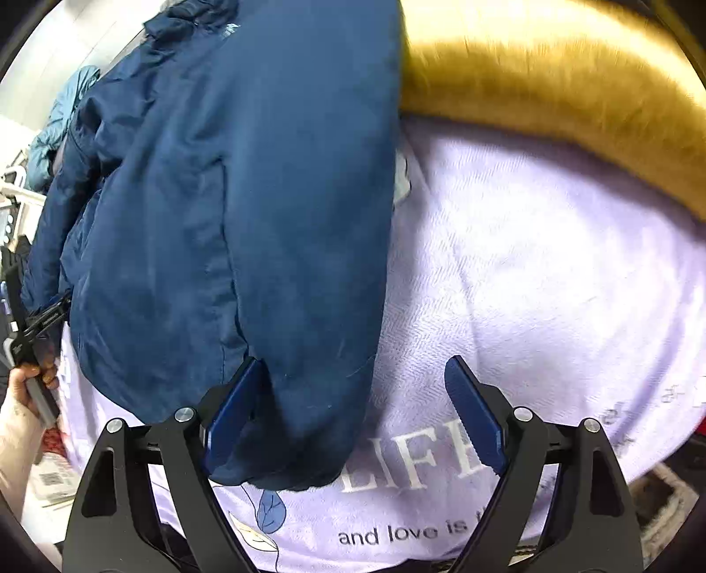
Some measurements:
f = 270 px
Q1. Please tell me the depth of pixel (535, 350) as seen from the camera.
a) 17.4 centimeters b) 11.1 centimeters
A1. b

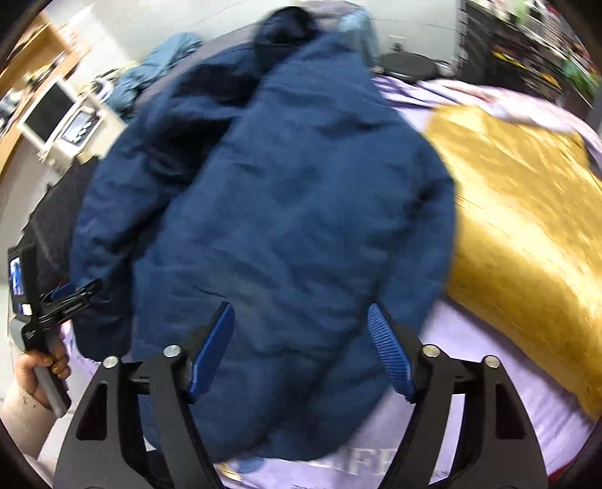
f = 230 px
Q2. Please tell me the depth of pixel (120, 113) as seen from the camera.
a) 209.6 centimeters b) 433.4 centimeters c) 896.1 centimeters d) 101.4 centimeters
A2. d

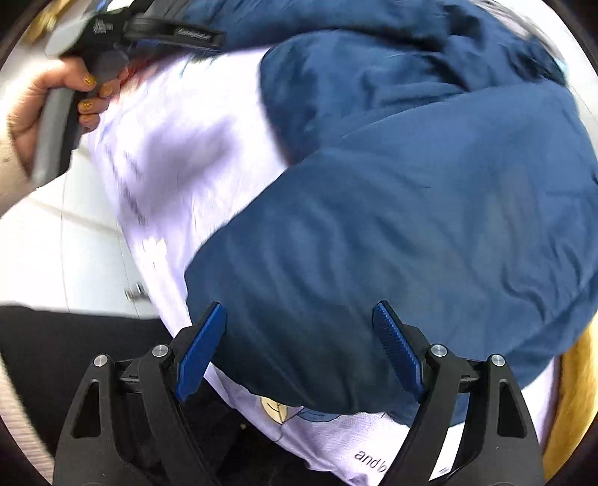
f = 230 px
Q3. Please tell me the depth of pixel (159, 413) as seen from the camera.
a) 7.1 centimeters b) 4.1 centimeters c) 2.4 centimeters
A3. b

